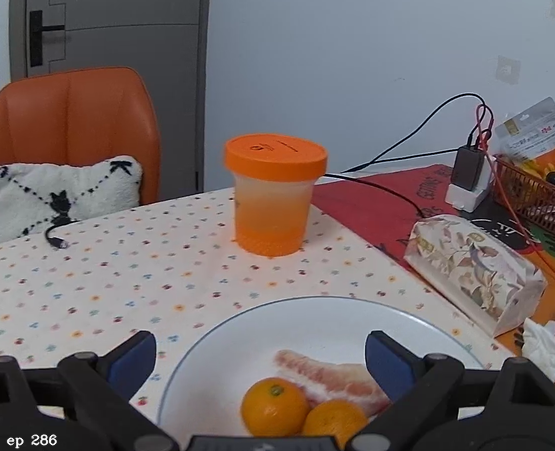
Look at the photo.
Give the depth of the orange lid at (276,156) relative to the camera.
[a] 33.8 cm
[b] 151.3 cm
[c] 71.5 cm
a
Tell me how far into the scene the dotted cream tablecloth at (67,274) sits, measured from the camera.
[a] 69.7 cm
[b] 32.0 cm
b
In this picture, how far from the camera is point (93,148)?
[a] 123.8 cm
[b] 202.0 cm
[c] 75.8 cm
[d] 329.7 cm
c
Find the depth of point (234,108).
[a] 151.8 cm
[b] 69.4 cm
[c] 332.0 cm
a
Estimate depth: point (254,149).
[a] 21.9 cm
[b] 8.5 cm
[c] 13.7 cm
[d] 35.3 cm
d
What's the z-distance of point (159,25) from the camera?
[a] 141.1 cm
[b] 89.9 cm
a
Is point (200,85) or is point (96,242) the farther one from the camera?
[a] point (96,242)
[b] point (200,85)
b
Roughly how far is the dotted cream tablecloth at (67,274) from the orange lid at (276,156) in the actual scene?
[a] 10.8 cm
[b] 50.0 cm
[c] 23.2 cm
c
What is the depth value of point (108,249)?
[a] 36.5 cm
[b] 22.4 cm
a
